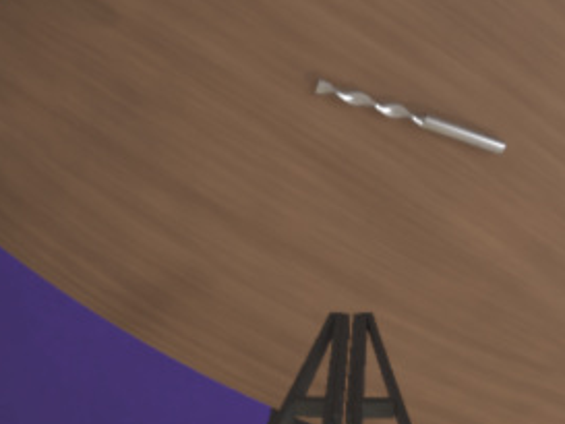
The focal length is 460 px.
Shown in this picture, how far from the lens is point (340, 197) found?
193mm

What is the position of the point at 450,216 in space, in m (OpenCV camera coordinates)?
(0.070, 0.002, 0.185)

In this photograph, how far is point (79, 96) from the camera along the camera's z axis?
20.0cm

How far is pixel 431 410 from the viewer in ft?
0.824

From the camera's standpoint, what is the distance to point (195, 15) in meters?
0.169

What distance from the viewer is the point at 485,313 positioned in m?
0.206

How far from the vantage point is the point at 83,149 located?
214 mm

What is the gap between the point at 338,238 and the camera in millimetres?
203

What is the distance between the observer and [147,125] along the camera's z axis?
0.198 m

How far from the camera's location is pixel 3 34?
0.194 m

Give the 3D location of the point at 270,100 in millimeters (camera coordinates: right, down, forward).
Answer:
(-6, -43, 179)

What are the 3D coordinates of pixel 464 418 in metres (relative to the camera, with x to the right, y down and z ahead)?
(0.106, 0.130, 0.250)
